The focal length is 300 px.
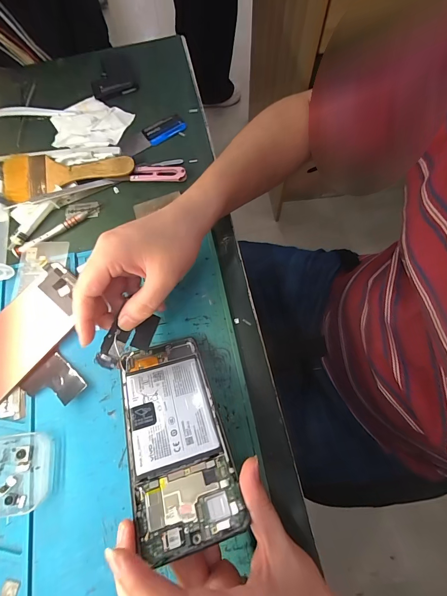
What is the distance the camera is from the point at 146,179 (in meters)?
0.366

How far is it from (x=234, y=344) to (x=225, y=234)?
12.8cm

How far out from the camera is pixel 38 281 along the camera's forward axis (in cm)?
32.1

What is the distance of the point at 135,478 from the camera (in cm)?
21.4

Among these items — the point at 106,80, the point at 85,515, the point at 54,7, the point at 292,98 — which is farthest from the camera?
the point at 54,7

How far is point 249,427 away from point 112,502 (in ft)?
0.446

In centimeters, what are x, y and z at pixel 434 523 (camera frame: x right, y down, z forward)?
(63.9, 68.4, 89.5)

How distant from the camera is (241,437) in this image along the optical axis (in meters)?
0.271

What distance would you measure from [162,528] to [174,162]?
14.67 inches

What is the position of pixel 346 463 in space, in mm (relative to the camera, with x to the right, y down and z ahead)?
(198, 267, 476)

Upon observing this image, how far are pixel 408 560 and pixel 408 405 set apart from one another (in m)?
0.879

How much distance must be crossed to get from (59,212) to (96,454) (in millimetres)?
279

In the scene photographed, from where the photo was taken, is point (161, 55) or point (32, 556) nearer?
point (32, 556)

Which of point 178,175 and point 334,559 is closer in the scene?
point 178,175

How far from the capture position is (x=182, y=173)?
364 mm

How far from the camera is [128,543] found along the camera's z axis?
7.14 inches

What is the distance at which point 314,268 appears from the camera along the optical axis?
0.585 meters

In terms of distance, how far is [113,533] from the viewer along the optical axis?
25.0cm

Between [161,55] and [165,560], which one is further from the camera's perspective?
[161,55]

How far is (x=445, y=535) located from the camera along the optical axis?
34.51 inches

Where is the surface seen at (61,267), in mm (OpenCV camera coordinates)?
(-178, -33, 324)

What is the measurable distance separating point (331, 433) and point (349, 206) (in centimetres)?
94.5

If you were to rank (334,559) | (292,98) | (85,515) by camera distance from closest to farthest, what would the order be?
(85,515), (292,98), (334,559)
